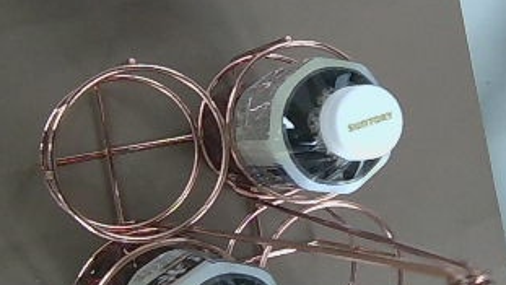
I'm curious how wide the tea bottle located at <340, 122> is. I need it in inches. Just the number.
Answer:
2.7
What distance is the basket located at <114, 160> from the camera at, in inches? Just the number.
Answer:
18.5
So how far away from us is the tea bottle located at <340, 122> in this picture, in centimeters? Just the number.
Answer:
36.0
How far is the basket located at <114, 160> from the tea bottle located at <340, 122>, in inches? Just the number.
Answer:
7.0
